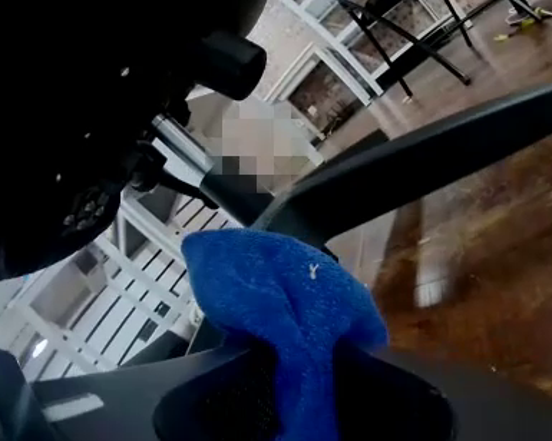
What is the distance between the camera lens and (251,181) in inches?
9.75

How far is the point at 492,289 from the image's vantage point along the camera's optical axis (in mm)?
123

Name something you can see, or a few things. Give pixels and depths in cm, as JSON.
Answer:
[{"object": "chair leg", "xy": [449, 151], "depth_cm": 12.9}, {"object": "blue cloth", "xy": [274, 288], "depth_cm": 9.5}]

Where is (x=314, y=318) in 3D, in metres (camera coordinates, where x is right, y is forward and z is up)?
(0.017, 0.090, -0.044)

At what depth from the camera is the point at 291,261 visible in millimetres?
100

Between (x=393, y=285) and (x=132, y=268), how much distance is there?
1217 mm

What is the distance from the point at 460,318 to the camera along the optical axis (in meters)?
0.133

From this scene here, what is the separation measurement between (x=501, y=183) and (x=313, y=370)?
11.31 inches

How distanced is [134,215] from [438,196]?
4.202 ft

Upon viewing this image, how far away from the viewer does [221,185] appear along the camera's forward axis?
0.770ft

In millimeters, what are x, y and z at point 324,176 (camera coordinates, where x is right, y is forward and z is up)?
(43, 190, 40)

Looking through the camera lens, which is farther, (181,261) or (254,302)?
(181,261)

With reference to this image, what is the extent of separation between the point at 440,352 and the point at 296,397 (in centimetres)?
13.8

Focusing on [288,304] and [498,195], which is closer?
[288,304]

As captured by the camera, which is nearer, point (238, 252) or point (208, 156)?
point (238, 252)

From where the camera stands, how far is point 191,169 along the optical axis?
9.25 inches

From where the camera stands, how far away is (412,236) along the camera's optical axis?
0.840 feet

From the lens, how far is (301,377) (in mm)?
81
